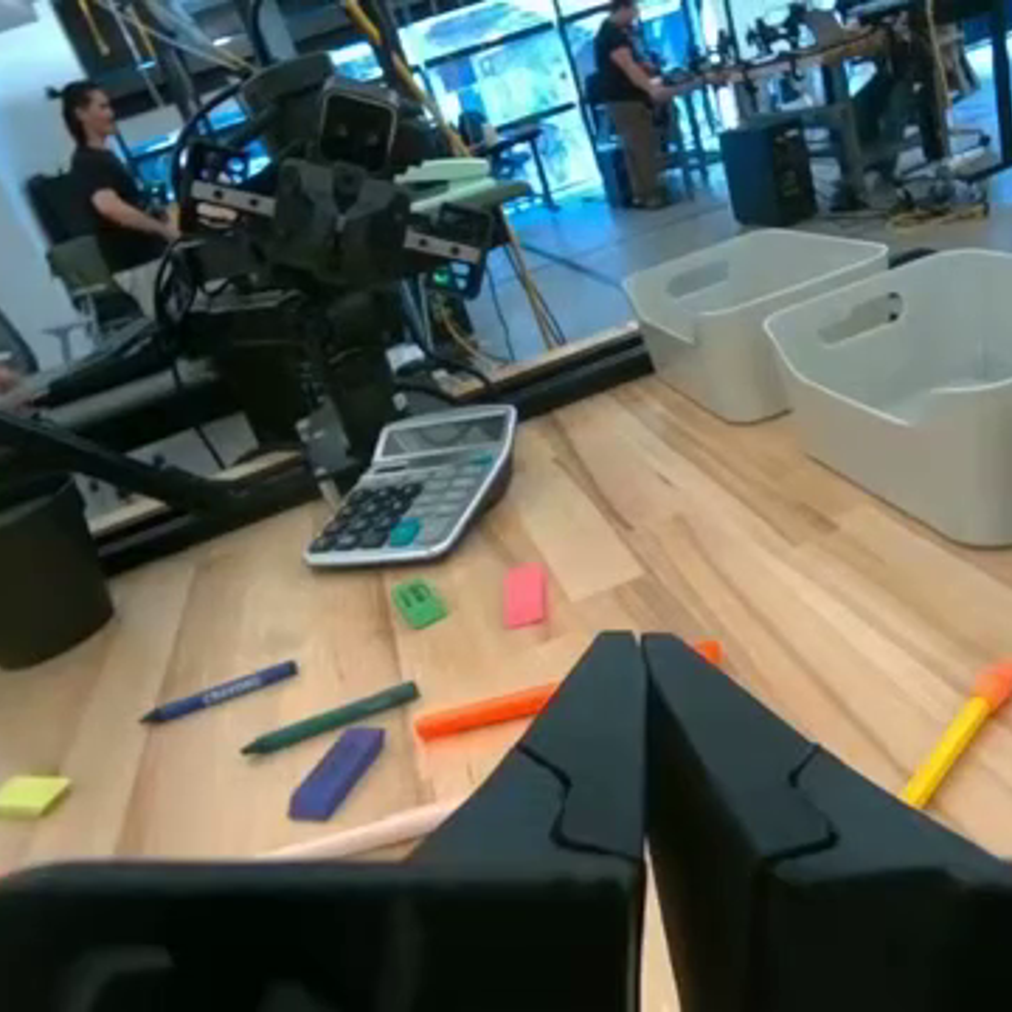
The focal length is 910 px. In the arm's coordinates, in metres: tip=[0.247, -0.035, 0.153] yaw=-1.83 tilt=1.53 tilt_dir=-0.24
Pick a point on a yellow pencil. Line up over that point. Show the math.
Yellow pencil: pixel (1004, 676)
Where the gripper would land: below the image
Offset right in the image ≈ 0.107 m
Offset up in the image ≈ 0.183 m
Image right, in the arm's axes = (cos(yaw), sin(yaw)) = (cos(-1.83), sin(-1.83)) = (-0.256, -0.967)
Image up, in the arm's axes = (-sin(yaw), cos(yaw)) = (0.967, -0.256)
Move = offset right × image right + offset up × image up = 0.107 × (-0.256, -0.967) + 0.183 × (0.967, -0.256) = (0.150, -0.150) m
Goal = tip + move = (0.247, -0.035) + (0.150, -0.150) = (0.397, -0.185) m
Length of the move = √(0.150² + (-0.150)²) = 0.212 m
Already lined up (within 0.02 m)? 0.212 ≥ 0.02, so no
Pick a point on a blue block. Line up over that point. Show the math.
Blue block: pixel (335, 774)
Where the gripper would land: below the image
Offset right in the image ≈ -0.163 m
Offset up in the image ≈ 0.225 m
Image right, in the arm's axes = (cos(yaw), sin(yaw)) = (cos(-1.83), sin(-1.83)) = (-0.256, -0.967)
Image up, in the arm's axes = (-sin(yaw), cos(yaw)) = (0.967, -0.256)
Move = offset right × image right + offset up × image up = -0.163 × (-0.256, -0.967) + 0.225 × (0.967, -0.256) = (0.259, 0.100) m
Goal = tip + move = (0.247, -0.035) + (0.259, 0.100) = (0.506, 0.065) m
Length of the move = √(0.259² + 0.100²) = 0.278 m
Already lined up (within 0.02 m)? 0.278 ≥ 0.02, so no
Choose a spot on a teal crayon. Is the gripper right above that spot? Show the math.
Teal crayon: pixel (397, 692)
Where the gripper would land: below the image
Offset right in the image ≈ -0.142 m
Offset up in the image ≈ 0.275 m
Image right, in the arm's axes = (cos(yaw), sin(yaw)) = (cos(-1.83), sin(-1.83)) = (-0.256, -0.967)
Image up, in the arm's axes = (-sin(yaw), cos(yaw)) = (0.967, -0.256)
Move = offset right × image right + offset up × image up = -0.142 × (-0.256, -0.967) + 0.275 × (0.967, -0.256) = (0.302, 0.067) m
Goal = tip + move = (0.247, -0.035) + (0.302, 0.067) = (0.549, 0.032) m
Length of the move = √(0.302² + 0.067²) = 0.309 m
Lined up (within 0.02 m)? 0.309 ≥ 0.02, so no
